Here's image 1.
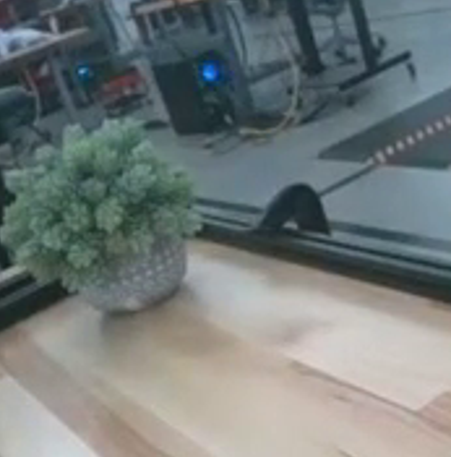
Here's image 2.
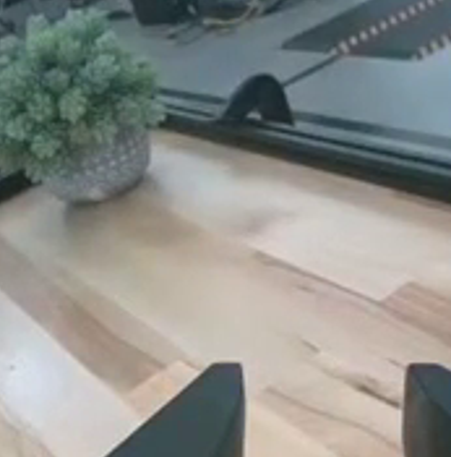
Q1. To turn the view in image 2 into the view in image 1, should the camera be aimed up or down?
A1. up

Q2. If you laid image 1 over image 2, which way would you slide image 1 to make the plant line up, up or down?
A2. up

